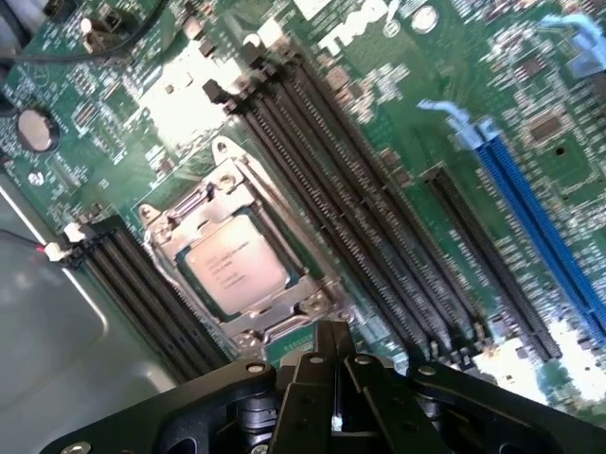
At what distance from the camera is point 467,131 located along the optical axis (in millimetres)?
124

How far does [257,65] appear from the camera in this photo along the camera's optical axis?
13.5 cm

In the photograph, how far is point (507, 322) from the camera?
0.16 metres

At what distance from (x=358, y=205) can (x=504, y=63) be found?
72 mm

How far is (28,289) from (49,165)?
0.218 feet

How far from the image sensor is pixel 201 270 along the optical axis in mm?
182

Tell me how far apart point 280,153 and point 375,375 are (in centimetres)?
9.6

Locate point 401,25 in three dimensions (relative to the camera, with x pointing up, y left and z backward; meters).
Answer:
(0.075, -0.036, -0.133)

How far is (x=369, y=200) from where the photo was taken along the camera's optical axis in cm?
15.2

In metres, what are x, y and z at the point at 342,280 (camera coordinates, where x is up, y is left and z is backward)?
(-0.022, -0.018, -0.170)

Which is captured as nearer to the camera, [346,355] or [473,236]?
[346,355]

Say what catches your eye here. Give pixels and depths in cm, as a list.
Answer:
- cpu (235, 265): 17.5 cm
- green motherboard (398, 113): 14.3 cm

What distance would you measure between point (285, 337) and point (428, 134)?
11.7cm

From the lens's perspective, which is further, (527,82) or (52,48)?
(52,48)

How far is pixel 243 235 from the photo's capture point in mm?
169

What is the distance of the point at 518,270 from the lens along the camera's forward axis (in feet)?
0.49

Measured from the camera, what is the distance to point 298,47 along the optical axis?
0.476 ft

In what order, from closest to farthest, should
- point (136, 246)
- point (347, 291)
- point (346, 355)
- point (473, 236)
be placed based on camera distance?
1. point (346, 355)
2. point (473, 236)
3. point (347, 291)
4. point (136, 246)
